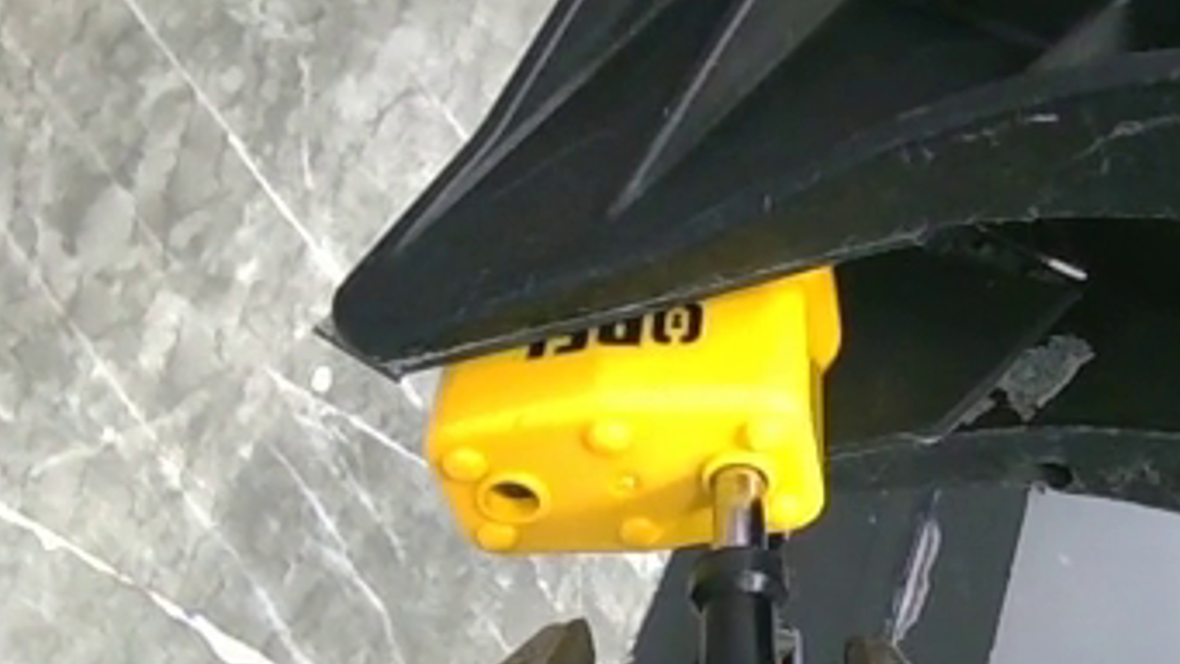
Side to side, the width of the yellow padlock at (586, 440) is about 2.7 cm.
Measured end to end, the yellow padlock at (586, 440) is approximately 4.3 cm.
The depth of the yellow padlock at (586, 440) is 14.8 cm.
